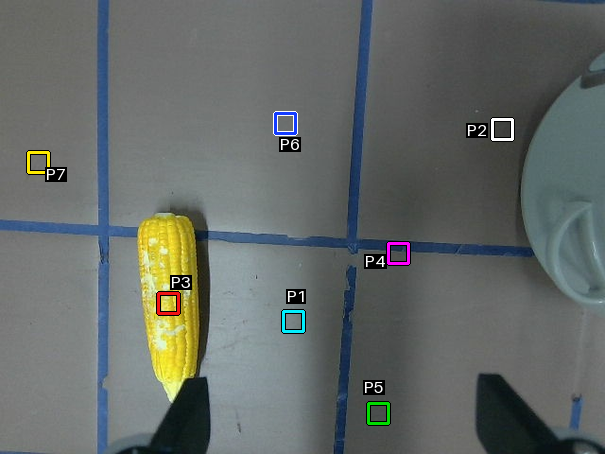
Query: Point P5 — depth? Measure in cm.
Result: 44.5
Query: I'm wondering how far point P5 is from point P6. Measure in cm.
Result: 30.3
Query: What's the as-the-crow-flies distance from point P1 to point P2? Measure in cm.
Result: 27.2
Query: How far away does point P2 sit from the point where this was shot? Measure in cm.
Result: 41.3
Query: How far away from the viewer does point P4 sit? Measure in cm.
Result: 42.7
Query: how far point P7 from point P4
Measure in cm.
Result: 35.5
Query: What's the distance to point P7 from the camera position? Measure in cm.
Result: 41.6
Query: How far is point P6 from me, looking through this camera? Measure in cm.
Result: 41.2
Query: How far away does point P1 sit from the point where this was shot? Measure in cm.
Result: 43.4
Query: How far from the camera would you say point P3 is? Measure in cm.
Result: 38.4
